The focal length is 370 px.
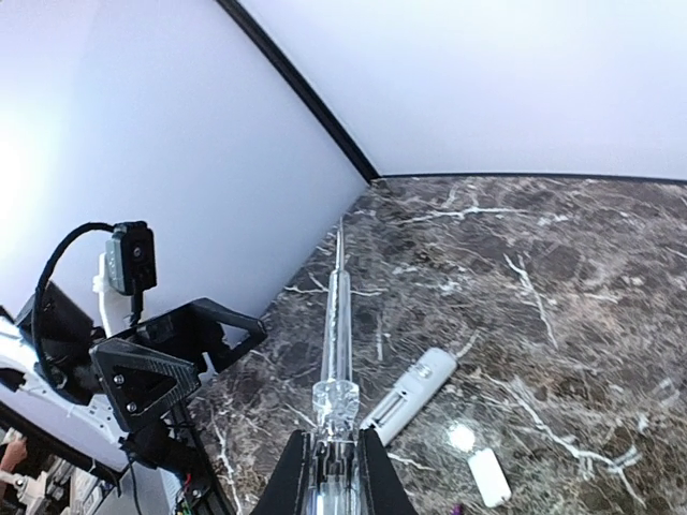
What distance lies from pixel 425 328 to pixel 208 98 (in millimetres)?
634

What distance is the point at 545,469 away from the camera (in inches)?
10.49

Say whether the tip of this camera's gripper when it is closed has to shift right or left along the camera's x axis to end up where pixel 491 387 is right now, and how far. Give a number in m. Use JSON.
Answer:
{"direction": "right", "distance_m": 0.175}

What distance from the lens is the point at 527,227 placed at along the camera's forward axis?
484mm

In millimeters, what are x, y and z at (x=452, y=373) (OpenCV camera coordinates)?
(143, 139, 412)

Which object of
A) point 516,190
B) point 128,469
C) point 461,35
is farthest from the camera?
point 128,469

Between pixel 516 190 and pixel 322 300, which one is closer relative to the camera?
pixel 516 190

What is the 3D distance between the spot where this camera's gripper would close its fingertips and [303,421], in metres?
0.455

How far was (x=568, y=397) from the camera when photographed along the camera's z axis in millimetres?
299

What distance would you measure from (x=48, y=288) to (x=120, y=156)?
482mm

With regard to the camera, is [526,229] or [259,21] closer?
[526,229]

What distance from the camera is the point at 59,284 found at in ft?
1.928

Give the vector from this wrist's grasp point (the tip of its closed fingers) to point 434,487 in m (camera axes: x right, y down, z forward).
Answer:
(0.105, 0.188, 0.231)

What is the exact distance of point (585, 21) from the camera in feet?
1.013

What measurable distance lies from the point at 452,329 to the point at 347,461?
0.415m

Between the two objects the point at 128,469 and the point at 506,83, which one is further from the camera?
the point at 128,469

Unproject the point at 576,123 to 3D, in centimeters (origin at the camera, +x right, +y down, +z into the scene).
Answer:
(35.8, -19.7, 43.4)

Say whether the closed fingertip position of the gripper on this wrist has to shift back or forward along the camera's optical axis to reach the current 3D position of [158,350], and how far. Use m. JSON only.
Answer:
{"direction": "forward", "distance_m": 0.166}

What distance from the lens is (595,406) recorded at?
0.898 ft

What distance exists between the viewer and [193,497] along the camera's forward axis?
499 millimetres

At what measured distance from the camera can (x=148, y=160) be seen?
0.665m

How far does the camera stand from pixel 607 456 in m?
0.234

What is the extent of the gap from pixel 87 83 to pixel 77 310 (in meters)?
0.561

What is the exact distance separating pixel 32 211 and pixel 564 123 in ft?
3.090

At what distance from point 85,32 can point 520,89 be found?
0.824 m

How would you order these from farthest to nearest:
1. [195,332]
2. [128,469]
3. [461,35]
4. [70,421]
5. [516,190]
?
[128,469]
[70,421]
[516,190]
[461,35]
[195,332]

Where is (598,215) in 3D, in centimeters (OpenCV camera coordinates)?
(36.0, -5.9, 40.8)
